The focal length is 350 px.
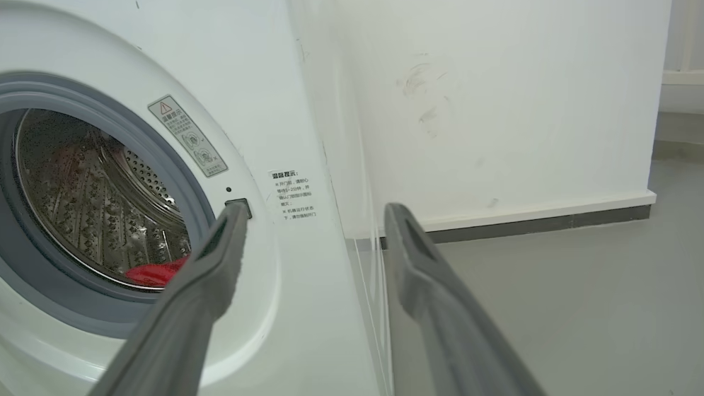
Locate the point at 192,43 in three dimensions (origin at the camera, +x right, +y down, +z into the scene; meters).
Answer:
(-0.118, -0.115, 0.245)

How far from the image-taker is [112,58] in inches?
10.46

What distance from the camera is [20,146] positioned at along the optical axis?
410 mm

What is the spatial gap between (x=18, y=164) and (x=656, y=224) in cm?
130.3

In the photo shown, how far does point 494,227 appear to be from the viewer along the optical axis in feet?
3.206

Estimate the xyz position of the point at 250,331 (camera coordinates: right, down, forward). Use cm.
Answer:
(-12.0, 15.7, 40.3)

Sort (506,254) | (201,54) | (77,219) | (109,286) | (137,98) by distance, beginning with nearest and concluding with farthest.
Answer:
(201,54) → (137,98) → (109,286) → (77,219) → (506,254)

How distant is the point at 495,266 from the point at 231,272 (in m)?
0.908

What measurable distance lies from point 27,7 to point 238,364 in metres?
0.414

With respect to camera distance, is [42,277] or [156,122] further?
[42,277]

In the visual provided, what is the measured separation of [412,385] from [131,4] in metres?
0.703

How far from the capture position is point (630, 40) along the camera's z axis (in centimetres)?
77.0

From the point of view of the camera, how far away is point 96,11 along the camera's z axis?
0.774 feet

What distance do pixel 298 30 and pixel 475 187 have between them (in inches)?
30.48

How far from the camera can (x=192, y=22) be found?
238 mm

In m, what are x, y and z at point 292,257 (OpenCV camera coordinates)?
(-0.057, 0.057, 0.330)

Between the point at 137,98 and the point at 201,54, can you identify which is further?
the point at 137,98

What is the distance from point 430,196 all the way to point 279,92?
74.1cm

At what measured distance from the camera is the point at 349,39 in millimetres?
774

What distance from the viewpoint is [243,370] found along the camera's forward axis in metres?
0.414

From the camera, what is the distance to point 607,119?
83.9 cm

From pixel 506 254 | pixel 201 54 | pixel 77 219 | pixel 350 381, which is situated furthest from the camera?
pixel 506 254

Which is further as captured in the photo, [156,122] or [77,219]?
[77,219]
